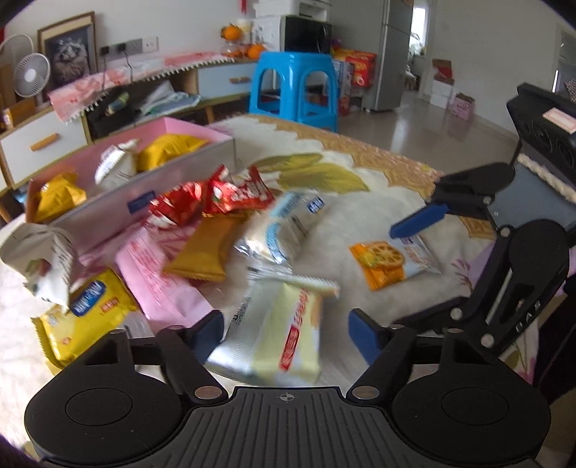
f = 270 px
Question: Depth to point column 189, row 362, please.
Options: 3 inches | 1 inch
Answer: 3 inches

Question: Tell me how far into the scene point column 423, row 255 sits, measured from the camera.
Options: 15 inches | 8 inches
Answer: 8 inches

Question: Distance of point column 378, row 136 relative to point column 429, row 297?
Options: 251 inches | 506 inches | 125 inches | 62 inches
Answer: 62 inches

